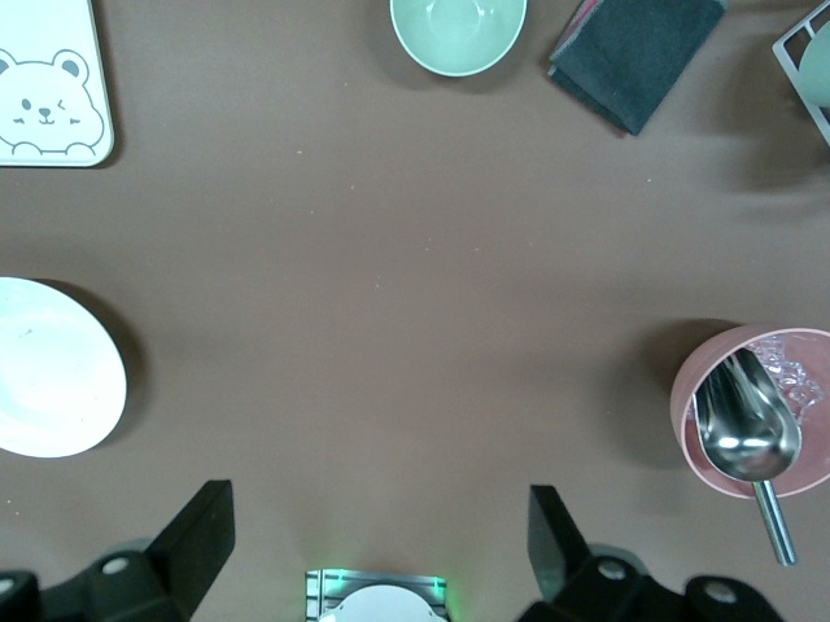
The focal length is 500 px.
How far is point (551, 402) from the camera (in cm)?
61.5
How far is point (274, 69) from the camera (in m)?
0.507
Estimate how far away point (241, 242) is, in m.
0.560
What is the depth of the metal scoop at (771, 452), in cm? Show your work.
True size ≈ 8.2 cm
Edge pixels: (734, 478), (801, 433)
Size in the image = sqrt((801 - 734)^2 + (478 - 433)^2) = 81 px
Depth = focal length * true size / size in the image = 500 * 8.2 / 81 = 50.6 cm
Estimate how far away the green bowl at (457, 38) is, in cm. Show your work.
True size ≈ 11.2 cm
Edge pixels: (398, 38), (516, 38)
Size in the image = 516 - 398 = 118 px
Depth = focal length * true size / size in the image = 500 * 11.2 / 118 = 47.5 cm
